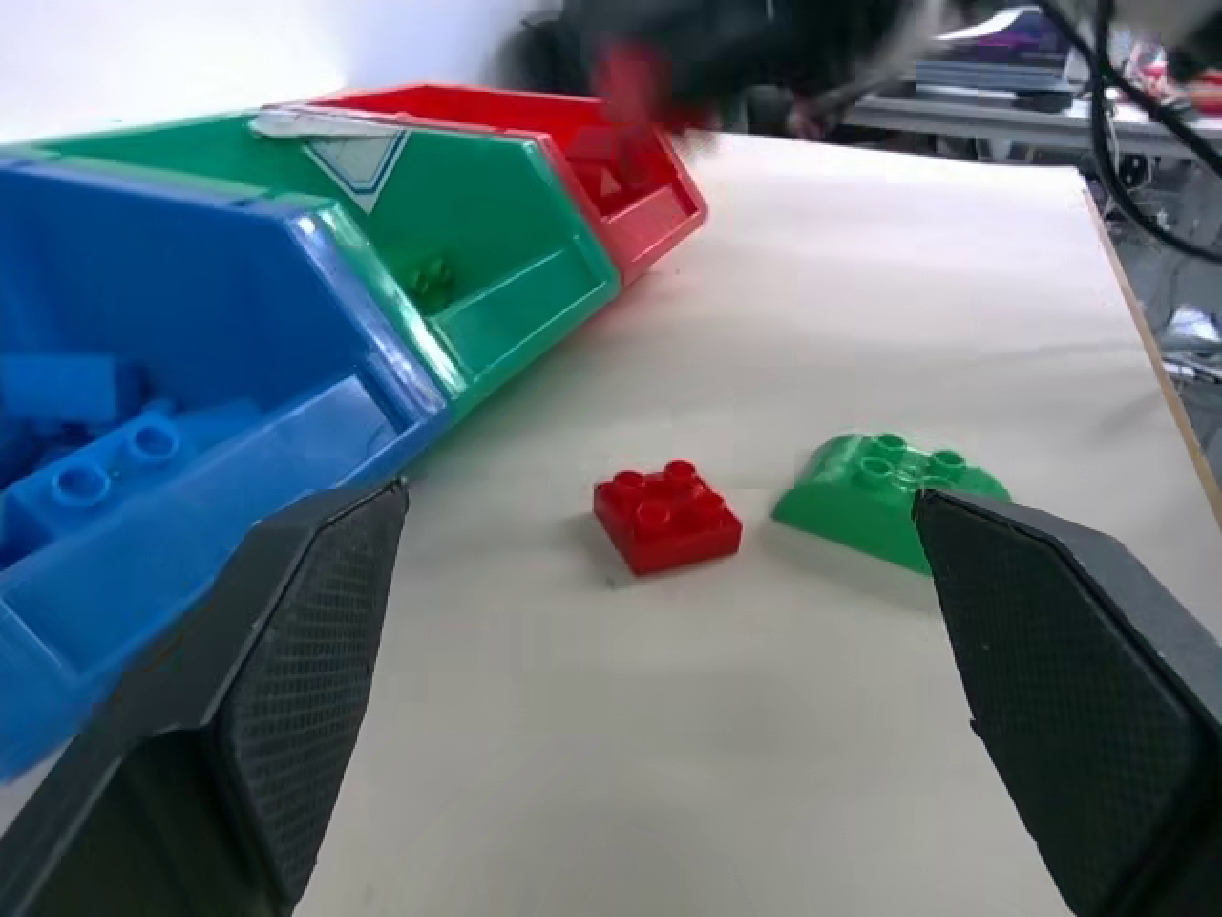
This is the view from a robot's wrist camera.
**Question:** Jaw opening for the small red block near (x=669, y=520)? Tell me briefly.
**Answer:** 0.038 m

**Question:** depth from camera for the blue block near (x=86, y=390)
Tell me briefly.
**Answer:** Estimated at 0.201 m.

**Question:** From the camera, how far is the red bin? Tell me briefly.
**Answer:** Around 0.345 m.

